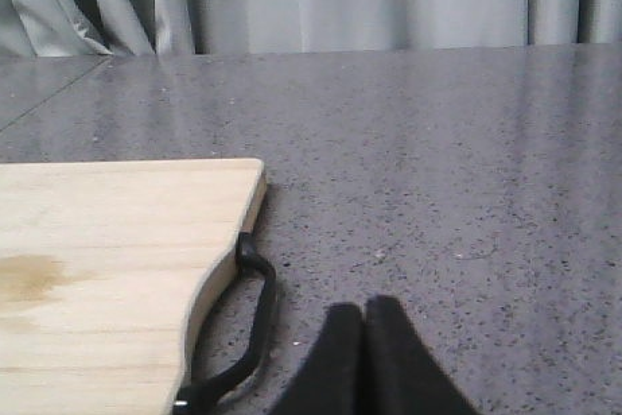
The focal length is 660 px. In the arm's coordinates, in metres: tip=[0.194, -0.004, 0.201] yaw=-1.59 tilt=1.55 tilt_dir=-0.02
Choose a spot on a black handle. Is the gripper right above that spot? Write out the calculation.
Black handle: pixel (265, 313)
Going straight down, the gripper lands: below the picture
Gap right in the picture ≈ -0.045 m
Gap up in the picture ≈ 0.122 m
Picture right, in the arm's axes = (cos(yaw), sin(yaw)) = (cos(-1.59), sin(-1.59)) = (-0.019, -1.000)
Picture up, in the arm's axes = (-sin(yaw), cos(yaw)) = (1.000, -0.019)
Move = gap right × picture right + gap up × picture up = -0.045 × (-0.019, -1.000) + 0.122 × (1.000, -0.019) = (0.123, 0.043) m
Goal = tip + move = (0.194, -0.004) + (0.123, 0.043) = (0.317, 0.039) m
Length of the move = √(0.123² + 0.043²) = 0.130 m
Lined up (within 0.02 m)? 0.130 ≥ 0.02, so no
